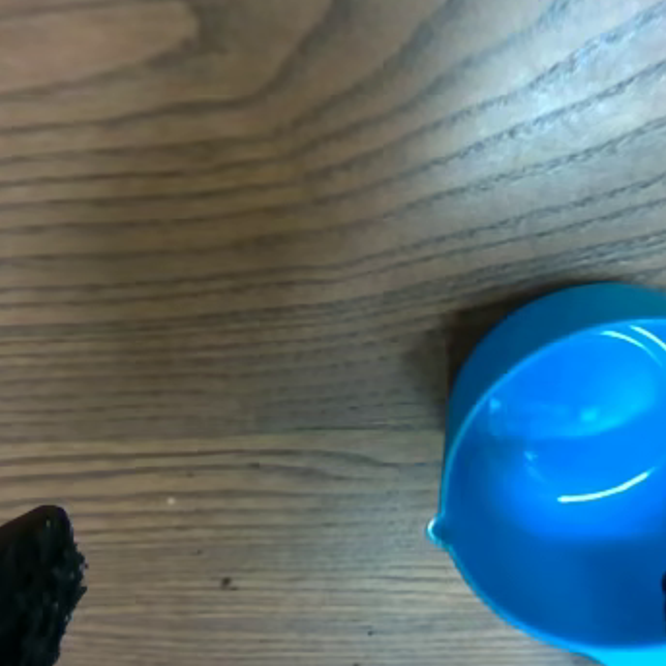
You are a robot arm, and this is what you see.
From the hand's current position, the blue bowl at 626,409 is to the right.
